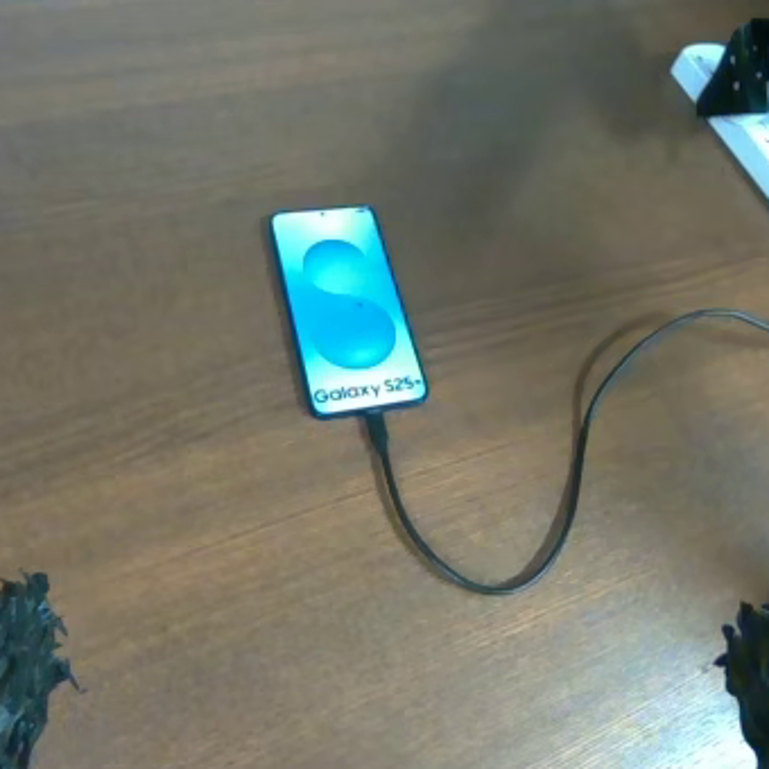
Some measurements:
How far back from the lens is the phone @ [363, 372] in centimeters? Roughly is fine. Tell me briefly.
Its depth is about 46 centimetres.
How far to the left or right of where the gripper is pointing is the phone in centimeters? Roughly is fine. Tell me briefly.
Probably 3 centimetres to the left.
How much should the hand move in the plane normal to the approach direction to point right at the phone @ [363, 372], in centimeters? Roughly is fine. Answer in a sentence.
Move the gripper 3 centimetres to the left and 13 centimetres down.
